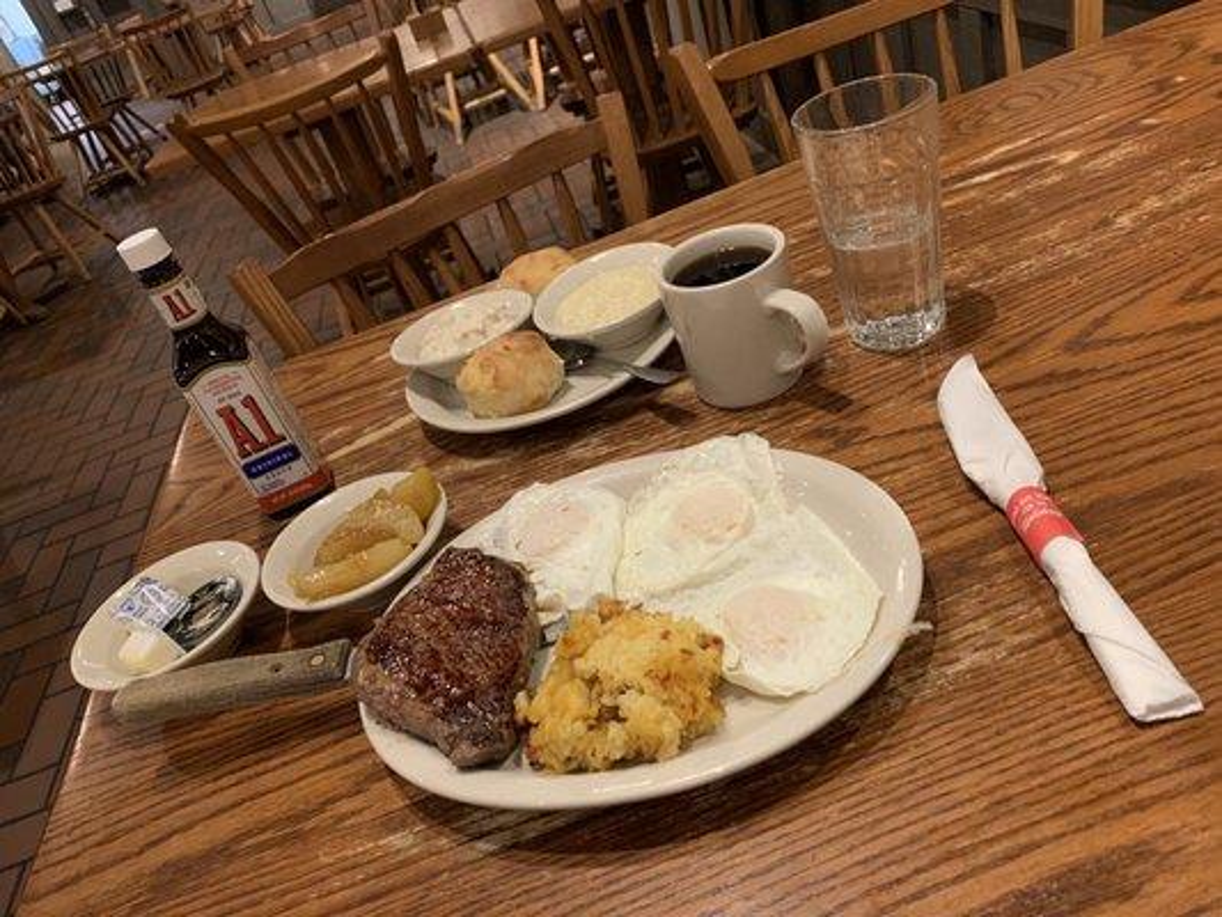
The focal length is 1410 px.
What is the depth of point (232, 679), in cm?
73.7
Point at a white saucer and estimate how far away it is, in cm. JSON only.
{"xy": [562, 404], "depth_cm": 90.1}
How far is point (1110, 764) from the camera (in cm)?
59.2
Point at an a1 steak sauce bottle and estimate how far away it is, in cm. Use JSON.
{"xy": [230, 386], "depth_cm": 86.0}
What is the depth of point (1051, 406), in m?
0.767
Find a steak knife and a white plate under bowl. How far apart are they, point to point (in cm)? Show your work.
Steak knife: pixel (235, 684), depth ≈ 73.5 cm
White plate under bowl: pixel (741, 707), depth ≈ 65.5 cm
Offset across the image ≈ 25.7 cm
Depth offset = 73.5 − 65.5 = 8.0 cm
Straight-line distance = √(offset across the image² + depth offset²) = √(25.7² + 8.0²) = 26.9 cm
